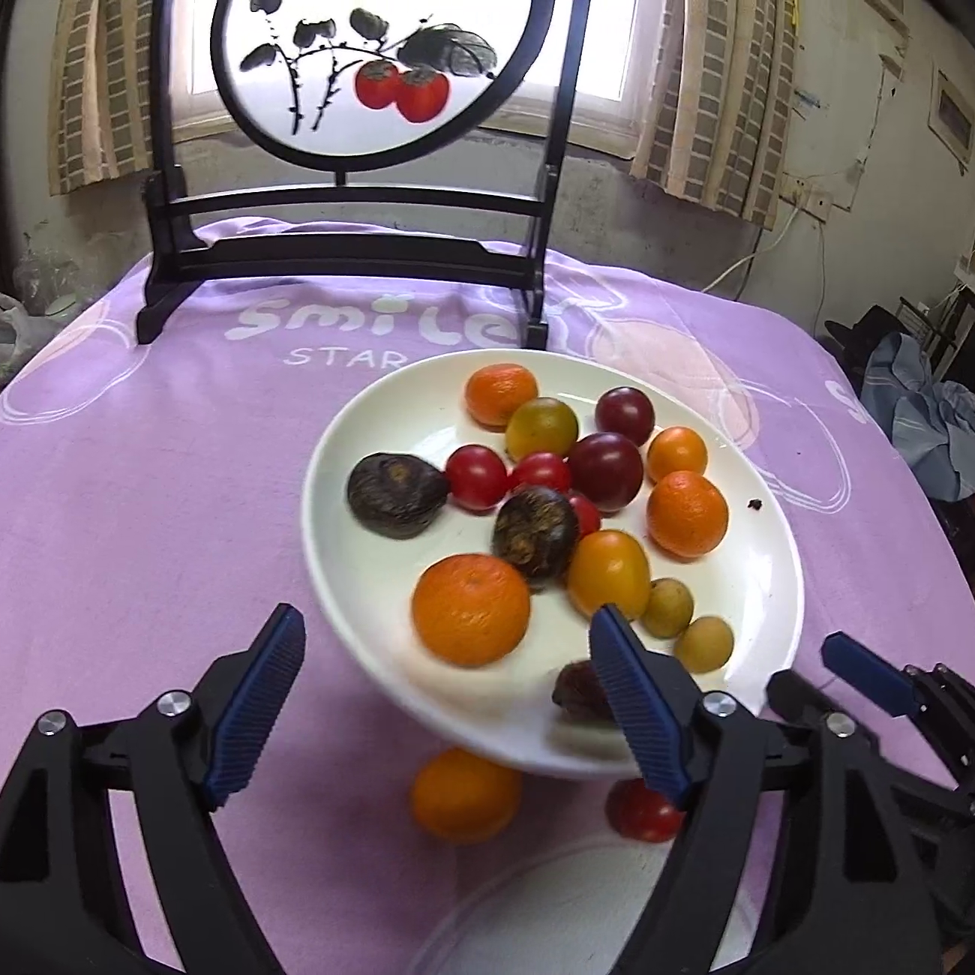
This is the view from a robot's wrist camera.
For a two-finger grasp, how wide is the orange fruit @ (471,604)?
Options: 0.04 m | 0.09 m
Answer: 0.04 m
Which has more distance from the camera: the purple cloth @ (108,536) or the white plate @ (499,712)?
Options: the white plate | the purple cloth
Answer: the purple cloth
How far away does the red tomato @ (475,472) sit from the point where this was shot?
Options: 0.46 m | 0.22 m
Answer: 0.22 m
